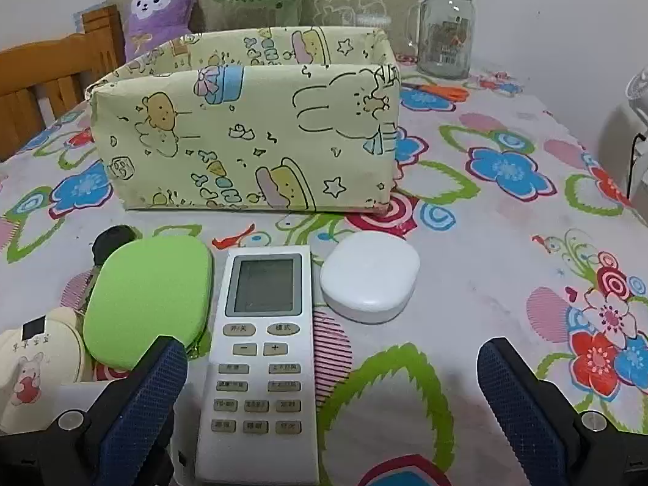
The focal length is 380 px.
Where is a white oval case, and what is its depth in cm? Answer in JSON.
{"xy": [370, 277], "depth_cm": 18.2}
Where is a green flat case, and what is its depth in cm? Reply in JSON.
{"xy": [148, 300], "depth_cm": 18.2}
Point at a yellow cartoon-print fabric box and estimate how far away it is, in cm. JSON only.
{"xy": [248, 129], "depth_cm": 20.4}
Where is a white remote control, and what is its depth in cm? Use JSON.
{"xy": [264, 361], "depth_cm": 14.4}
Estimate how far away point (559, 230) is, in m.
0.234
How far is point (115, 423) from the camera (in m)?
0.068
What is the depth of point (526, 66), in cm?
59.1
